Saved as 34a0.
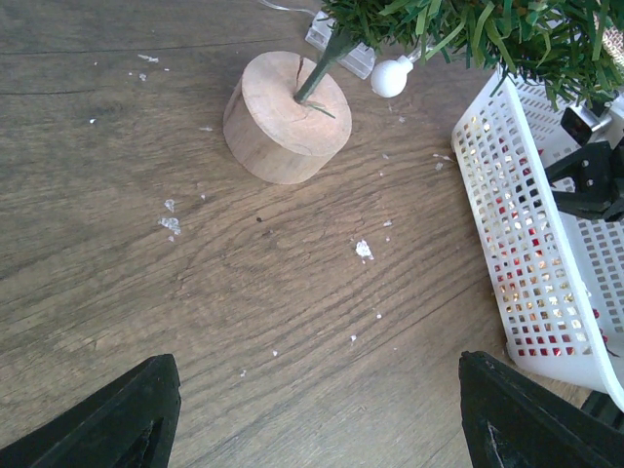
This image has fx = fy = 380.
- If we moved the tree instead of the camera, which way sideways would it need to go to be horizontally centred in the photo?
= left
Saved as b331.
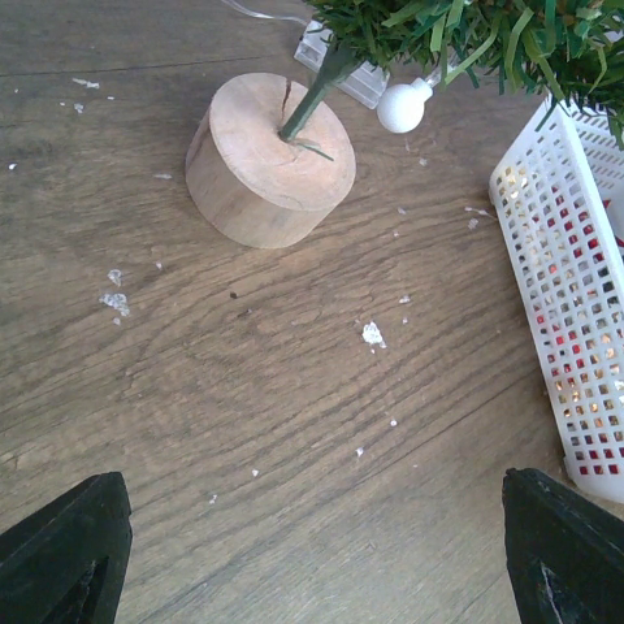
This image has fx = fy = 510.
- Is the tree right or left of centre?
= right
